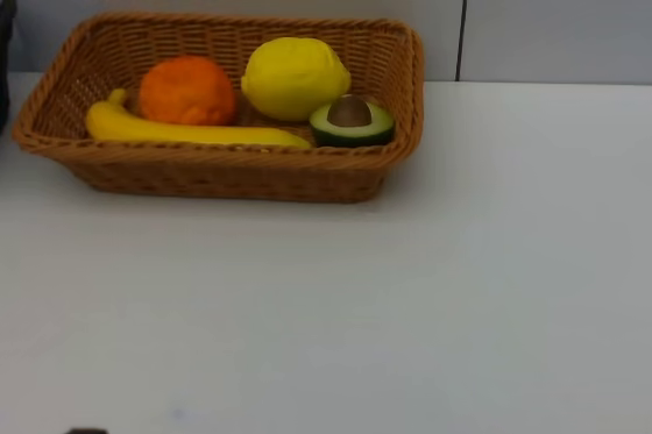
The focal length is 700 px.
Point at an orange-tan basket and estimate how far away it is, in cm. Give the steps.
Position in the image: (211, 179)
Endpoints: (25, 101), (422, 113)
Apparent span = sqrt((422 - 25)^2 + (113 - 101)^2) = 397 px
Physical span: about 29.7 cm
Depth = focal length * physical span / apparent span = 700 * 29.7 / 397 = 52.4 cm
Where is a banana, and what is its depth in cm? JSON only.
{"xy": [188, 130], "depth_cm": 54.5}
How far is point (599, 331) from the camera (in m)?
0.462
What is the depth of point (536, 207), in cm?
54.7
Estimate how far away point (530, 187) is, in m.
0.564
